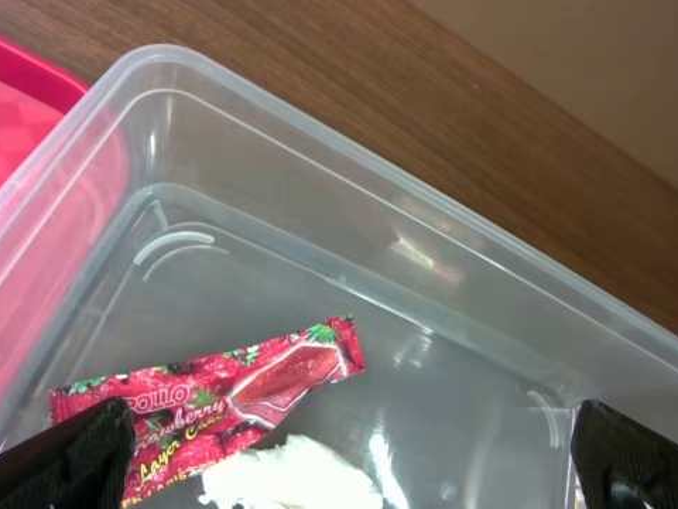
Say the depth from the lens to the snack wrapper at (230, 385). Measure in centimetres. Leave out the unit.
19.8

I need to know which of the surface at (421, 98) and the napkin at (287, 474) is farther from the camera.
surface at (421, 98)

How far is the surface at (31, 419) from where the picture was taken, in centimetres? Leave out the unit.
18.2

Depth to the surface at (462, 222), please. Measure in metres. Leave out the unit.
0.177

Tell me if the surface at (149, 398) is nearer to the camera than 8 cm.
No

